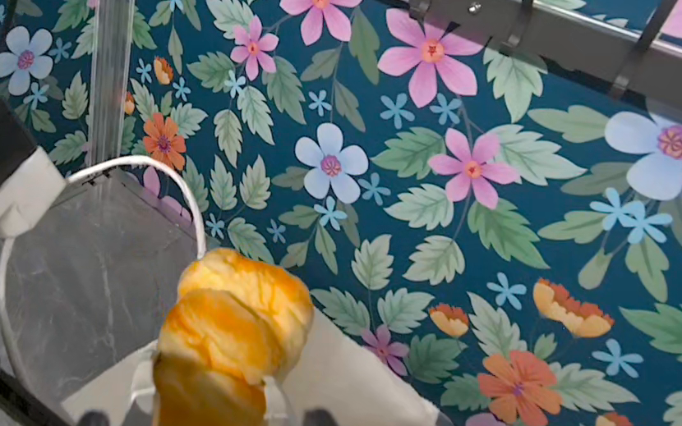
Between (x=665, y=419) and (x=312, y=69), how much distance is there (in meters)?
0.42

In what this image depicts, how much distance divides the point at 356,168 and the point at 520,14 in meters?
0.23

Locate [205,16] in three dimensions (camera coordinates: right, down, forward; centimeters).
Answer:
(-15.8, -22.1, 62.8)

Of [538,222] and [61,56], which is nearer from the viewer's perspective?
[538,222]

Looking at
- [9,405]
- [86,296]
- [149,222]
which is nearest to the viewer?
[9,405]

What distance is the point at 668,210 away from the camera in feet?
1.70

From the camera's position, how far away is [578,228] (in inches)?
21.75

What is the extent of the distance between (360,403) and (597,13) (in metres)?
0.34

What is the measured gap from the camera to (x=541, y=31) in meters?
0.46

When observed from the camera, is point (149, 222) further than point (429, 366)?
Yes

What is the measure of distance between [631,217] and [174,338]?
0.50 metres

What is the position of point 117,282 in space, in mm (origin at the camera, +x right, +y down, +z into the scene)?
(-270, 82, 648)

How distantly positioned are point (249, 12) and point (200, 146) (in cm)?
19.1

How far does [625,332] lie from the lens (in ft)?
1.87

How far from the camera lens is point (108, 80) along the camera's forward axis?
0.72 metres

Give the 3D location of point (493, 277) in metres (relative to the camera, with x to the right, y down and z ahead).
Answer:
(0.136, 0.053, 0.606)

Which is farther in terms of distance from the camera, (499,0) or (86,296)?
(86,296)

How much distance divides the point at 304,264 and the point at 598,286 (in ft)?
0.96

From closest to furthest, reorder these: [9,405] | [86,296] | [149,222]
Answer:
[9,405], [86,296], [149,222]

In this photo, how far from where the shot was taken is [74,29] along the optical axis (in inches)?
25.49

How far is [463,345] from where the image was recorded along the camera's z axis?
2.124ft

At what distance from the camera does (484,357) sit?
642 millimetres

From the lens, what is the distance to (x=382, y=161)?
61.0cm
